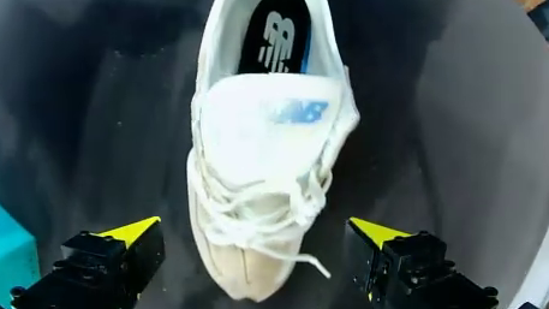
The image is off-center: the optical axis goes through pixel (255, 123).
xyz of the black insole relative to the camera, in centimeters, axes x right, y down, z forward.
(1.7, -7.1, 19.3)
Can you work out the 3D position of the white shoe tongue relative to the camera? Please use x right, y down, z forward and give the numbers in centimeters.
(0.6, -0.1, 12.9)
